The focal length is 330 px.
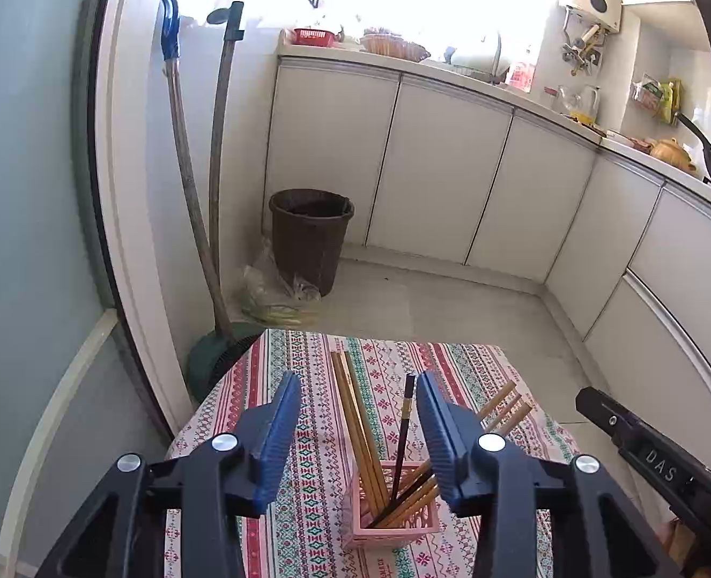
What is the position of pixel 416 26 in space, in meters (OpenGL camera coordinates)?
(0.286, 1.274, -1.201)

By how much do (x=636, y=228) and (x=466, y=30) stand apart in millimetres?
1082

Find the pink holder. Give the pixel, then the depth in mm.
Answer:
(390, 535), 222 mm

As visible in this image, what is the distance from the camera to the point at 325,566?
0.834 feet

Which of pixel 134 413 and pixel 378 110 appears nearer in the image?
pixel 134 413

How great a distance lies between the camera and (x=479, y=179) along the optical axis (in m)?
1.064

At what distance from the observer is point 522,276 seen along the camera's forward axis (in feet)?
4.201

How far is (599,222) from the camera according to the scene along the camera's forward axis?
37.20 inches

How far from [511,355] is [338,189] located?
0.816 metres

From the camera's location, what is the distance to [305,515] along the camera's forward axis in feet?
0.993

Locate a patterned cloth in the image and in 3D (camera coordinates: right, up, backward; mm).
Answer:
(306,564), at (-52, -287, -253)

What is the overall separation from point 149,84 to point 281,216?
599mm

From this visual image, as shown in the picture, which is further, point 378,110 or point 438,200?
point 438,200

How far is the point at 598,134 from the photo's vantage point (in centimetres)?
92.9

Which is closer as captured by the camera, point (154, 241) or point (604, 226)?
point (154, 241)

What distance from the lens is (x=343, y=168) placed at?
3.527 ft

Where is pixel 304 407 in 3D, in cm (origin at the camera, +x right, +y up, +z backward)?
(-6.9, -16.1, -42.7)

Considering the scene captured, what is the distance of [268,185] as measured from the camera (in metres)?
1.116

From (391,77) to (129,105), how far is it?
91.4 cm
